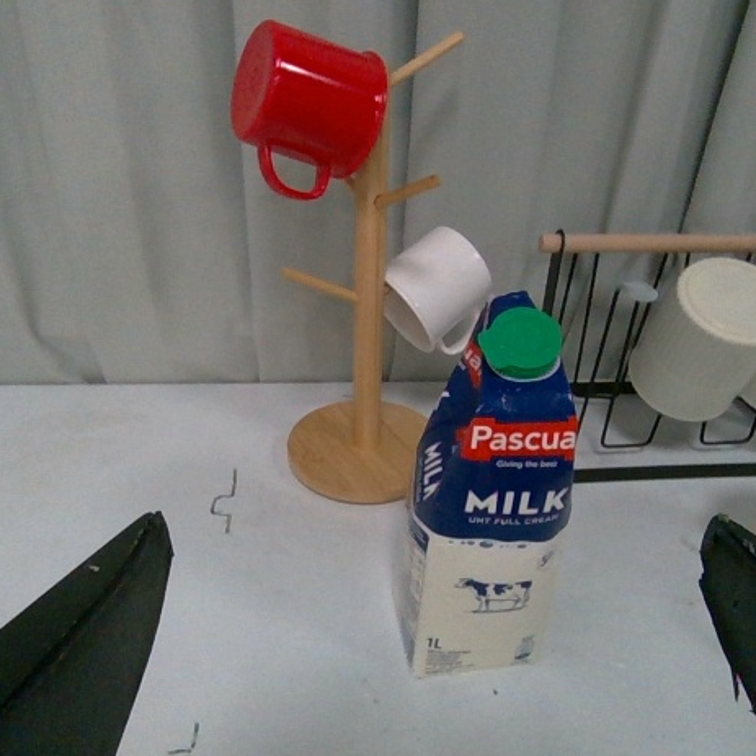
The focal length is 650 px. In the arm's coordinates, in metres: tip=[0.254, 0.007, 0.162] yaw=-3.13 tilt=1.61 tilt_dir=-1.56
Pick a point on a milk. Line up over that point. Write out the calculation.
Milk: pixel (492, 502)
Spot straight below the gripper: below the image
Error right in the image ≈ 0.053 m
Error up in the image ≈ 0.149 m
Image right, in the arm's axes = (cos(yaw), sin(yaw)) = (cos(-3.13), sin(-3.13)) = (-1.000, -0.012)
Image up, in the arm's axes = (-sin(yaw), cos(yaw)) = (0.012, -1.000)
Move = error right × image right + error up × image up = 0.053 × (-1.000, -0.012) + 0.149 × (0.012, -1.000) = (-0.051, -0.150) m
New position = tip + move = (0.254, 0.007) + (-0.051, -0.150) = (0.203, -0.143) m
Length of the move = √((-0.051)² + (-0.150)²) = 0.158 m
Lined up already (within 0.02 m)? 0.158 ≥ 0.02, so no
